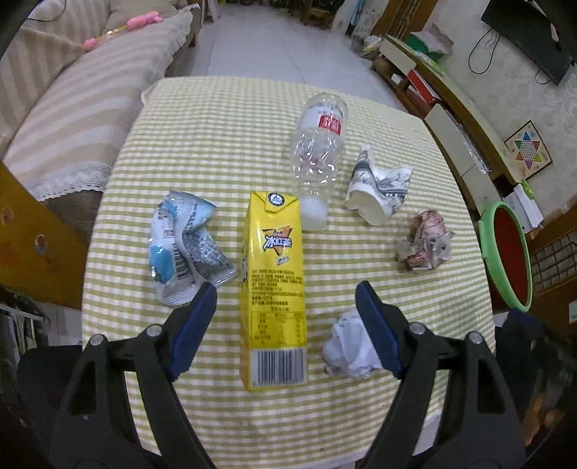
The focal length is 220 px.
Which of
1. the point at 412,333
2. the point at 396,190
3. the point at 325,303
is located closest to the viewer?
the point at 412,333

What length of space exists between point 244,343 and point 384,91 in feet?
6.12

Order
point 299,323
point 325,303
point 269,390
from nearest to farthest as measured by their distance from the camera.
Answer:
point 299,323, point 269,390, point 325,303

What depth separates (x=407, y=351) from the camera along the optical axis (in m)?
0.06

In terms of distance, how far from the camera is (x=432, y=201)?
0.923 feet

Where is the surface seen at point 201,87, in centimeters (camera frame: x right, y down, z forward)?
(-13.7, -22.3, 28.3)

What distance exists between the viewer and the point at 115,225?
17.3 centimetres

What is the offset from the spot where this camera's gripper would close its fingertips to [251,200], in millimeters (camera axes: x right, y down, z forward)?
(-25, -53, 20)

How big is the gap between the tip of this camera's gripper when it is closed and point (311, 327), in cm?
7.4

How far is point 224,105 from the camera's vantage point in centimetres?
27.2

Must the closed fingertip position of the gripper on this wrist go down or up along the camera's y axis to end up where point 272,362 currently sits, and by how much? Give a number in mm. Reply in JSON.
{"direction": "down", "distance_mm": 40}

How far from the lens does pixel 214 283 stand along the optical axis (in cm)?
17.3

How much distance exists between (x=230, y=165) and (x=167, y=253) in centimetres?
12.4

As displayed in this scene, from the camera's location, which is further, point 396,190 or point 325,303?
point 396,190

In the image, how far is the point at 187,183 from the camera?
210 millimetres

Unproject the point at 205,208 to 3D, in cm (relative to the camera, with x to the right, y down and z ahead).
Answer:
(-6.8, -1.5, 17.6)

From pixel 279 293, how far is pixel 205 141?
202mm

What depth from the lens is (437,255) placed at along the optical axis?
18.5cm

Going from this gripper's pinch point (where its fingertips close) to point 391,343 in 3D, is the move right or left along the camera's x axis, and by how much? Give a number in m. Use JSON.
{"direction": "right", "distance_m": 0.039}

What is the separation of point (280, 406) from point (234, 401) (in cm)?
3.9

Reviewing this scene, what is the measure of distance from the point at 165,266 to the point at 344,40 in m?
2.99

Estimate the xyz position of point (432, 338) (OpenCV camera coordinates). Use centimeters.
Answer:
(5.6, 4.3, 6.4)

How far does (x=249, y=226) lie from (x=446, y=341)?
0.431ft

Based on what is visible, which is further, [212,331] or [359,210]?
[359,210]

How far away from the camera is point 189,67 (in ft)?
3.42

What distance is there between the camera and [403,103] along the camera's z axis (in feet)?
4.36

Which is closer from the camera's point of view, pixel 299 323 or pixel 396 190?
pixel 299 323
